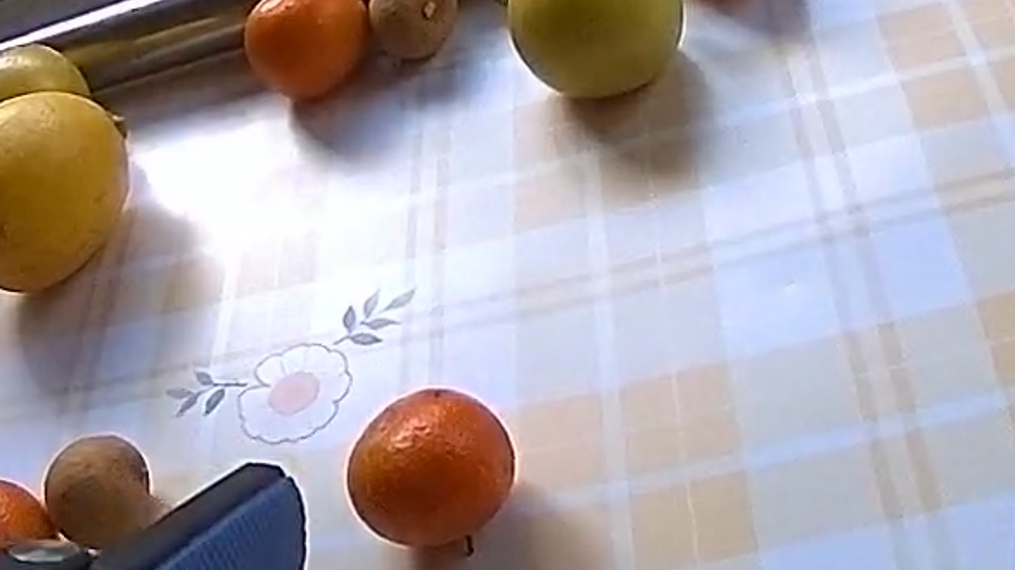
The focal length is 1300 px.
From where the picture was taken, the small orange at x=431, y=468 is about 25.3 cm away.
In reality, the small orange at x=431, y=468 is 3.1 cm wide.
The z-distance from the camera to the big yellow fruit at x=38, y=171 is 33.6 cm.
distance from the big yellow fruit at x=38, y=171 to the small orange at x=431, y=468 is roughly 16.4 cm
